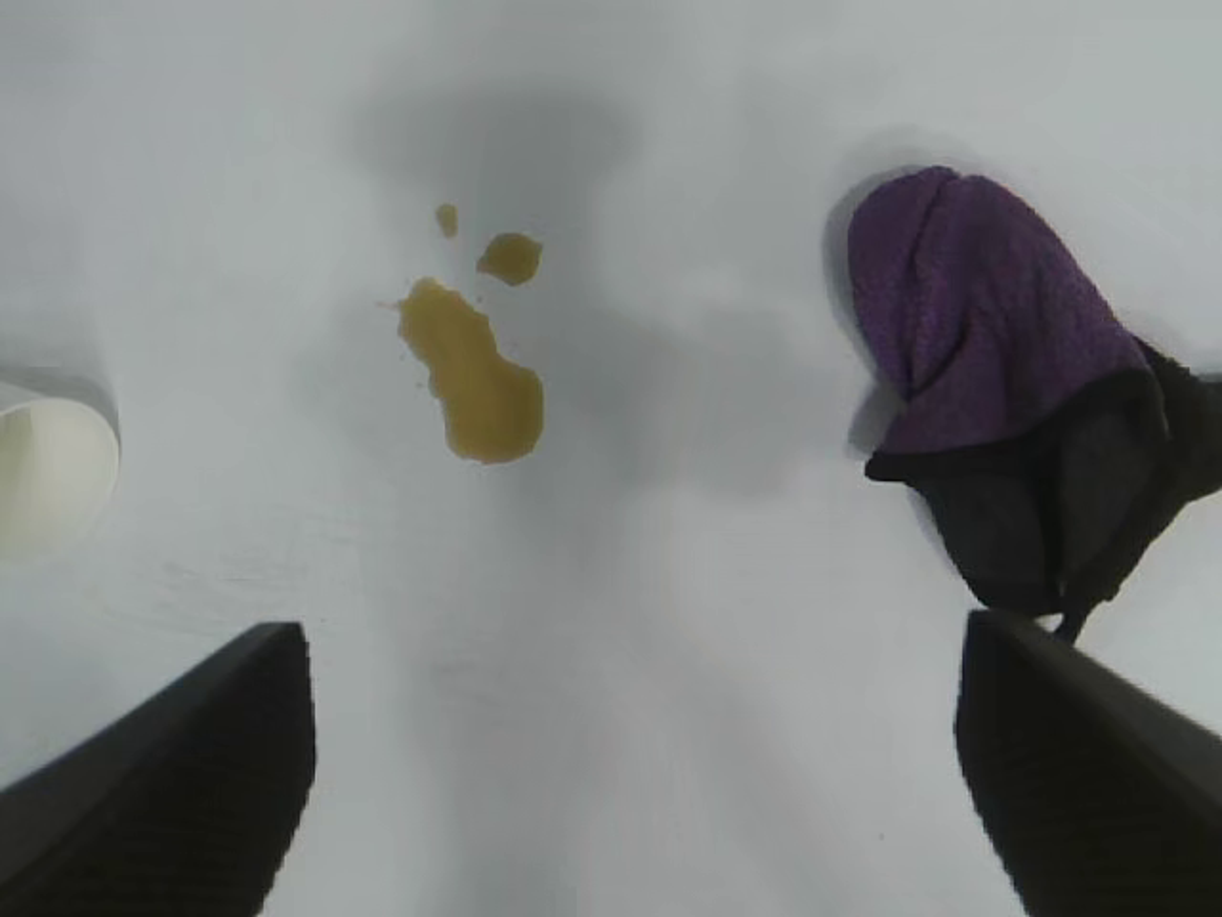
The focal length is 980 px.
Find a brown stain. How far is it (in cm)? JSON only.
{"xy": [472, 373], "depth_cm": 35.0}
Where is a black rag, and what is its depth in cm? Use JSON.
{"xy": [1022, 409], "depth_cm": 25.4}
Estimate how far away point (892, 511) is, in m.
0.30
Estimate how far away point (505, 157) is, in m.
0.35
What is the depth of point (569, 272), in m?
0.34
